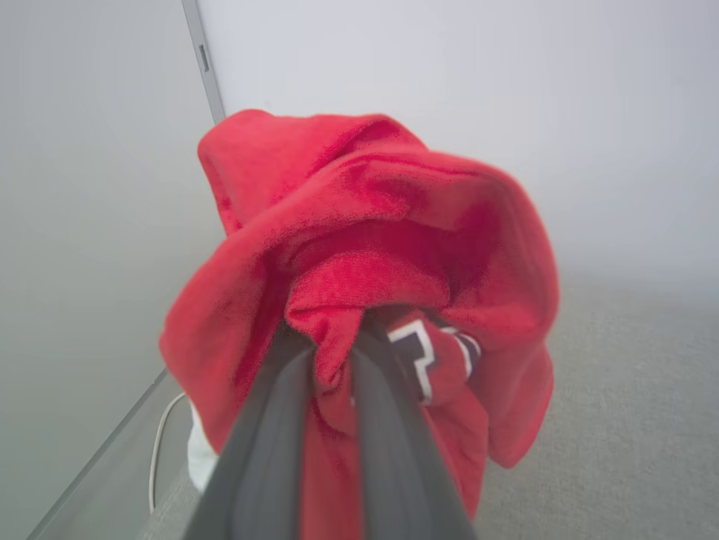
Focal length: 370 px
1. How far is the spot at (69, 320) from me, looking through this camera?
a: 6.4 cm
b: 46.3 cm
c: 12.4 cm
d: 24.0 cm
b
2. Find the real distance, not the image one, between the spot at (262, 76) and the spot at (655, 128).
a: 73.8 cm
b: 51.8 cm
b
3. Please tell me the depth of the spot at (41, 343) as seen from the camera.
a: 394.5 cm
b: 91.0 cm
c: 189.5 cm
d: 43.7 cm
d
